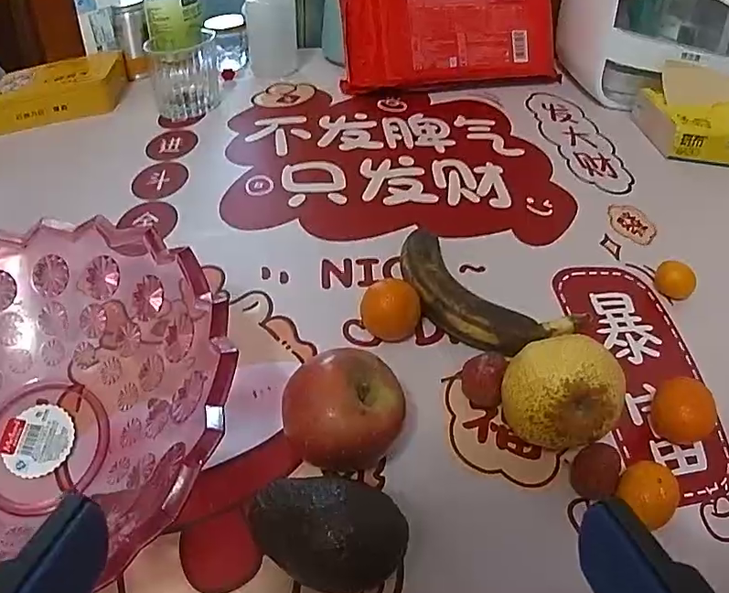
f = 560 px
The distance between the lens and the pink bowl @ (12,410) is 0.31 m.
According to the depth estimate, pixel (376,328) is 0.36 m from the camera.
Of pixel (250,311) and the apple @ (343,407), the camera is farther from pixel (250,311).
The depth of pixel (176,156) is 0.54 m.
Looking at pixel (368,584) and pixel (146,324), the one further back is pixel (146,324).
